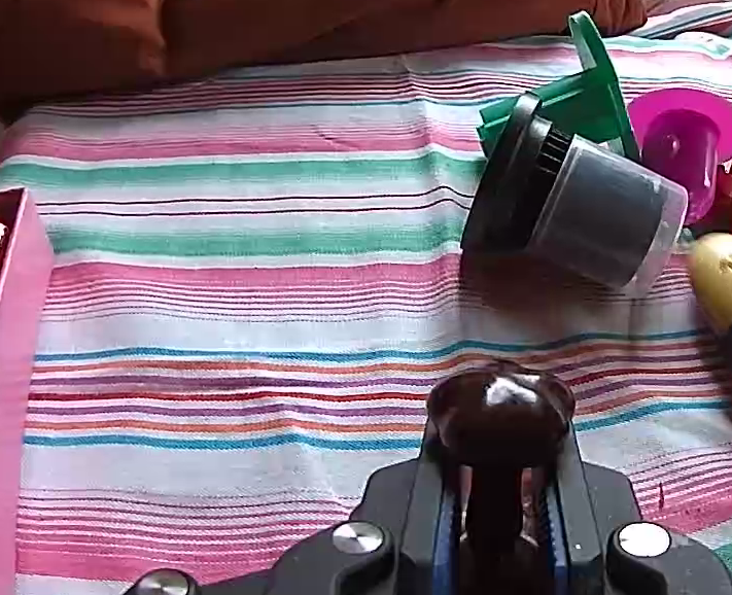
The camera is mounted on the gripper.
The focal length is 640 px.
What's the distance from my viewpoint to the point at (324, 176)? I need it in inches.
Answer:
10.0in
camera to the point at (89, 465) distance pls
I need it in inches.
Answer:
6.2in
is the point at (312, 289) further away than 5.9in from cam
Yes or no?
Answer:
Yes
